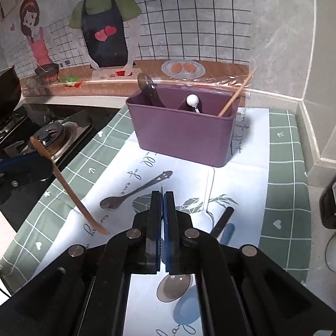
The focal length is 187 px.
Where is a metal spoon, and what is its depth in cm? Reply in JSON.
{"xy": [132, 190], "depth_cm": 31.7}
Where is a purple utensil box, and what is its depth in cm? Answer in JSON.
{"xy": [182, 131], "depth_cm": 30.3}
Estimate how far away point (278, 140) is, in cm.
32.8
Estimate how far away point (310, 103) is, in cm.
30.2
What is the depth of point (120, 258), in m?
0.061
